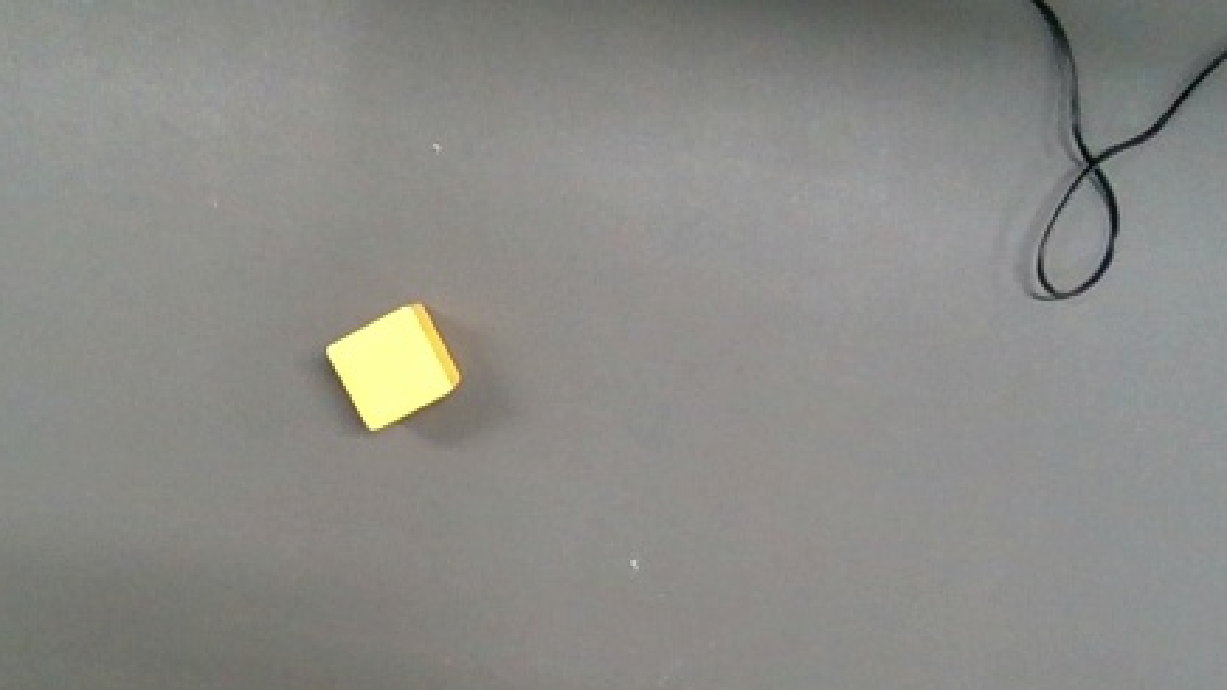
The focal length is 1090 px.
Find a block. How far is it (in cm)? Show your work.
Position in the image: (395, 370)
Edge pixels: (343, 394), (447, 342)
Apparent span = √((447 - 343)² + (394 - 342)²) = 116 px
Physical span ≈ 6.0 cm
Depth = focal length × physical span / apparent span = 1090 × 6.0 / 116 = 56.4 cm
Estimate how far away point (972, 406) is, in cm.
61.5
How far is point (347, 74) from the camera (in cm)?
58.7
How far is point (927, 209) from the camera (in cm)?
59.5
